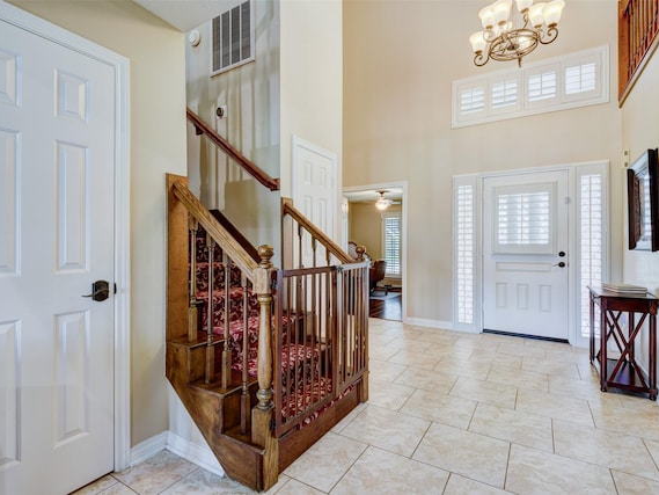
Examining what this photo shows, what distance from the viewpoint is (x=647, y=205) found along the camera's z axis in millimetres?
2713

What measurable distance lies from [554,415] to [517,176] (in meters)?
2.90

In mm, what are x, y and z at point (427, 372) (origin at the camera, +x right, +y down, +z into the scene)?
(911, 1158, 3195)

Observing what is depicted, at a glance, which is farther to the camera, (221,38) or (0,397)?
(221,38)

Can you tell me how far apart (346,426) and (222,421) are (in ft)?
2.86

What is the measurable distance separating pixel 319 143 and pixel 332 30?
4.30 ft

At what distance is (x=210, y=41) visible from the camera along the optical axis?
12.2 ft

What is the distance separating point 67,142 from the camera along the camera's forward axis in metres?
1.63

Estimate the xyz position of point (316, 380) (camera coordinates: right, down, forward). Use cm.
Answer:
(-9, 91, 237)

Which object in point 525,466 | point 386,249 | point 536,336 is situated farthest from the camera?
point 386,249

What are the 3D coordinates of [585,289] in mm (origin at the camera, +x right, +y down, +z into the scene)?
(2915, 475, 3933)

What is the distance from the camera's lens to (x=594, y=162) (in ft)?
12.6

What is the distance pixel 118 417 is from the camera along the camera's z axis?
1.82m

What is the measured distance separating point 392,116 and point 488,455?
447cm

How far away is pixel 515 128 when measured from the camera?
4.28 metres

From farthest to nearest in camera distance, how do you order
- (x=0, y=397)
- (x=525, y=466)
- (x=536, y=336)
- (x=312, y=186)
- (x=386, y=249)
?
(x=386, y=249)
(x=536, y=336)
(x=312, y=186)
(x=525, y=466)
(x=0, y=397)

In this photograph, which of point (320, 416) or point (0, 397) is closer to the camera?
point (0, 397)

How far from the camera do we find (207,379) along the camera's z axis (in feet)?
6.25

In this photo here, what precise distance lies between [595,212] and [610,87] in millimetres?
1366

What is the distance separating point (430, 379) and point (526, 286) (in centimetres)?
210

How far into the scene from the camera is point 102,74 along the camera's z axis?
1.75 metres

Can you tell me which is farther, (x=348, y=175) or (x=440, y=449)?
(x=348, y=175)

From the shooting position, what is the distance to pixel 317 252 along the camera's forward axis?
11.4 ft
